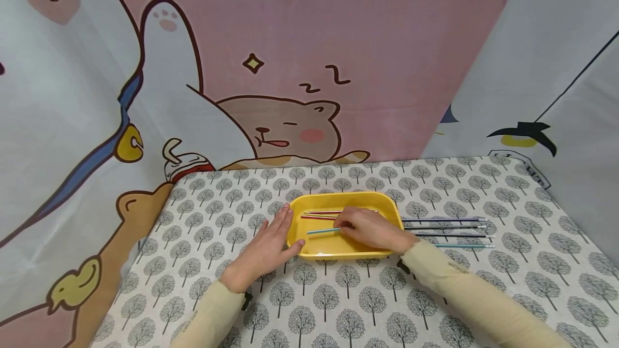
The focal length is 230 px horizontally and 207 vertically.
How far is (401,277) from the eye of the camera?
45.8cm

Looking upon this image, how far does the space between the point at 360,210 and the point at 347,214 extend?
2.8 centimetres

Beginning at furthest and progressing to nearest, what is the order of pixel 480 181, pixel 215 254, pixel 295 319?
pixel 480 181 > pixel 215 254 > pixel 295 319

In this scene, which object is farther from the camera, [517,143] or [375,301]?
[517,143]

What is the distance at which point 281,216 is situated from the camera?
50.3cm

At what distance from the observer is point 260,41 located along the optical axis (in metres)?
0.408

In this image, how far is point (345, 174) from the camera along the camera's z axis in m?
0.667

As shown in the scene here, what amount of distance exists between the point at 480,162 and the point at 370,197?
1.236ft

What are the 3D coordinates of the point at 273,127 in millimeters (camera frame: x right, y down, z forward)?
(-76, -135, 580)

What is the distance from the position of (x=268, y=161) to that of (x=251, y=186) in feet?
0.322

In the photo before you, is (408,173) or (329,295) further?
(408,173)

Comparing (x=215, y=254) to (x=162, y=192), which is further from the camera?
(x=162, y=192)

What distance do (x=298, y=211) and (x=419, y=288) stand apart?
313mm

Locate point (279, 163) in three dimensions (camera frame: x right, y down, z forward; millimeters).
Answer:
(-73, -41, 705)

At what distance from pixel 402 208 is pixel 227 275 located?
1.422ft

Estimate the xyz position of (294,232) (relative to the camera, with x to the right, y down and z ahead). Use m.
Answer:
(-0.022, 0.154, 0.551)

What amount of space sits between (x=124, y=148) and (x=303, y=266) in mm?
472

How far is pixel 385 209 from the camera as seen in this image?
53.1 centimetres

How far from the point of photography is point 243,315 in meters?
0.443

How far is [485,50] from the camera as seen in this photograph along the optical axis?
41.9 cm

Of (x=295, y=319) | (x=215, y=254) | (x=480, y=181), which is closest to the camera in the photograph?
(x=295, y=319)

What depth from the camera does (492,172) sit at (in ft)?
2.028

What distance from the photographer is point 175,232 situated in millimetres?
595
